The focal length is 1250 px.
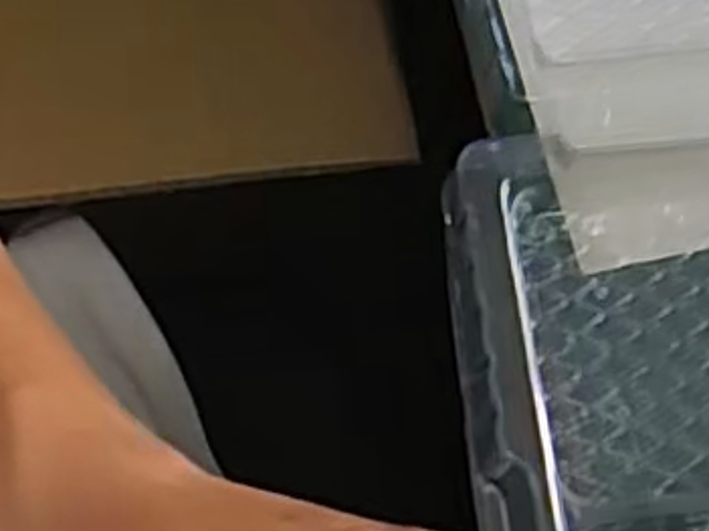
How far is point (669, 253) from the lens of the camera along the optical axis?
0.408 metres

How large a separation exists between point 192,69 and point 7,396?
481mm

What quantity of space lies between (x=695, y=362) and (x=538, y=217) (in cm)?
6.9

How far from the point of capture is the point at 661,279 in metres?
0.403

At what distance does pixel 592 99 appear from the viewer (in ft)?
1.353

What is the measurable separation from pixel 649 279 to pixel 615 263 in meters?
0.012

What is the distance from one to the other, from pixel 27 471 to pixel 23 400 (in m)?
0.020

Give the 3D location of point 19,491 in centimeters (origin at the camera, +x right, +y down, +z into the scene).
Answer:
(-7.1, 4.8, 27.7)

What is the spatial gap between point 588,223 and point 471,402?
0.075 meters

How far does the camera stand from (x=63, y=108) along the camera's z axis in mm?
777

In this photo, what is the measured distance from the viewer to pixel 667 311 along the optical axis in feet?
1.311

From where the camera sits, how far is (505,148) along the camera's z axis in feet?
1.265

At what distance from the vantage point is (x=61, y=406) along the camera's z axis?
0.974ft

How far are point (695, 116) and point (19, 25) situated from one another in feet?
1.519

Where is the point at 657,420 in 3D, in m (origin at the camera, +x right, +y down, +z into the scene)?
(0.094, 0.049, 0.386)

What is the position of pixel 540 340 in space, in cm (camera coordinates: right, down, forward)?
(5.8, 2.3, 38.9)

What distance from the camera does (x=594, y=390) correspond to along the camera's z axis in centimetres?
38.7

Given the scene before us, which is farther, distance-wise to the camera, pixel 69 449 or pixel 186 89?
pixel 186 89

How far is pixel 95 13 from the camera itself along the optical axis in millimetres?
739
